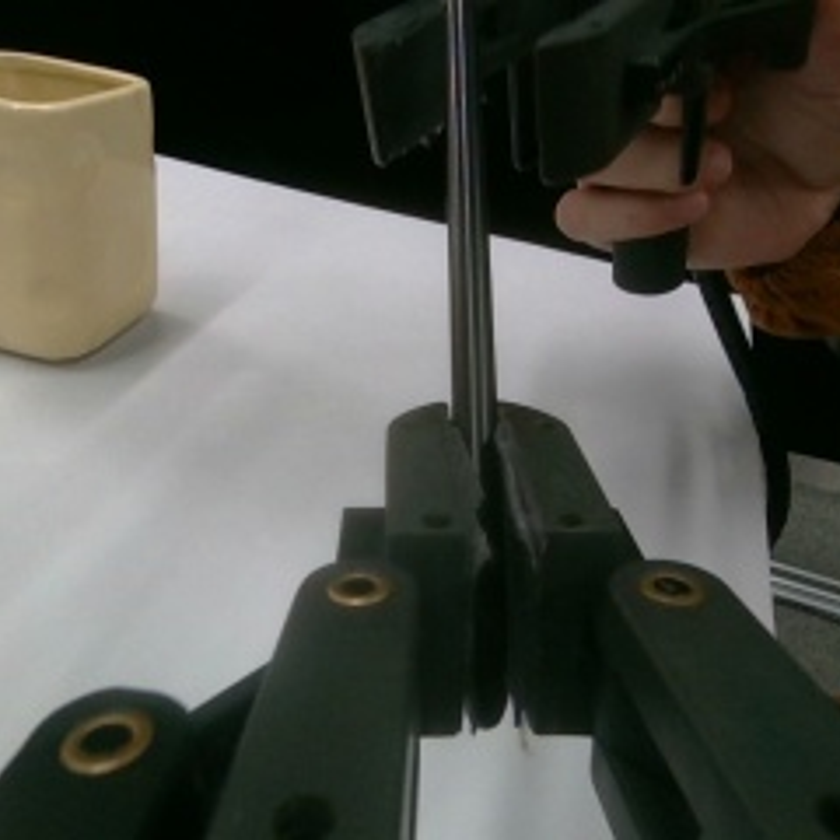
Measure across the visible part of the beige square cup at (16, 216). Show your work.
Actual size ≈ 13.6 cm
Endpoints: (10, 55), (22, 356)
Size in pixels = √((22 − 10)² + (356 − 55)²) = 301 px
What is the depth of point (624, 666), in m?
0.066
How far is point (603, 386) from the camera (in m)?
0.385
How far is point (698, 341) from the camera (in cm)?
44.6
